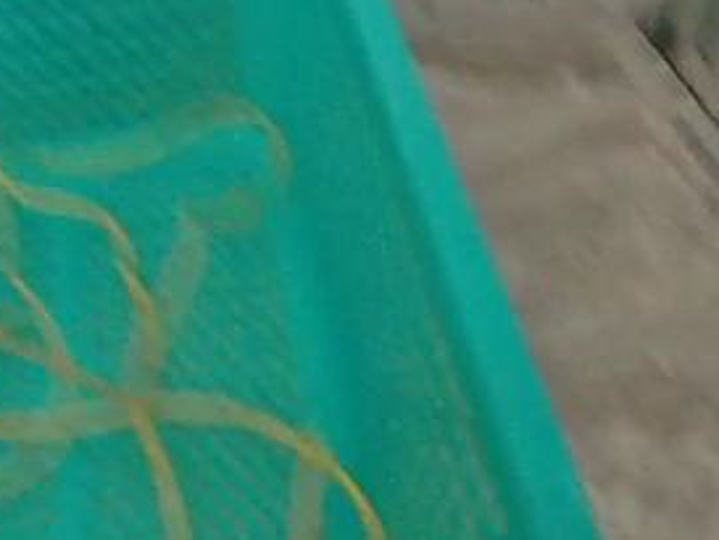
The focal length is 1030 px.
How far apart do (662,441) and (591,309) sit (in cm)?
6.4

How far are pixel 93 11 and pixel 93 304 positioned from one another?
12.5 cm

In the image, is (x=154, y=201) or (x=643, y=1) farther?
(x=643, y=1)

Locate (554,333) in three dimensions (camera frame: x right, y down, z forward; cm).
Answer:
(7.2, 2.4, 39.3)

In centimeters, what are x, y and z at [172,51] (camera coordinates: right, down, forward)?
(-8.1, -9.3, 45.0)

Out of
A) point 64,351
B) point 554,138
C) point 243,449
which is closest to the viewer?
point 243,449

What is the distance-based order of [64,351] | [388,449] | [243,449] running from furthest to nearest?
[64,351] > [243,449] > [388,449]

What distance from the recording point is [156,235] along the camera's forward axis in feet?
1.396

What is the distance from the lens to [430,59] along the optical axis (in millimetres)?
519

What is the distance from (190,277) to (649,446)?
18.3 centimetres

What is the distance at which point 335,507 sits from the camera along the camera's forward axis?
1.089ft

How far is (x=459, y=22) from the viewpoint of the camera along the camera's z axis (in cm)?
53.7

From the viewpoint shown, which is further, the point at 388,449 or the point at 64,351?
the point at 64,351

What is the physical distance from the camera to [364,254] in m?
0.345

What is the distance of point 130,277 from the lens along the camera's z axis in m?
0.406

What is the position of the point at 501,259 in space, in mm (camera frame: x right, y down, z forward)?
(56, -3, 421)

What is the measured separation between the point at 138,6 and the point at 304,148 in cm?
9.3

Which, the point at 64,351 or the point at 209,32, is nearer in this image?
the point at 64,351

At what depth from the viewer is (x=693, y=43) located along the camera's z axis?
55.8 centimetres

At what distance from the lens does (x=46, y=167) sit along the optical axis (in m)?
0.455

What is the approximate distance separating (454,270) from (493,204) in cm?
18.0

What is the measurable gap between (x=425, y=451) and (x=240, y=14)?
234mm

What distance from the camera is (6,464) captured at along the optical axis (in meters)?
0.343
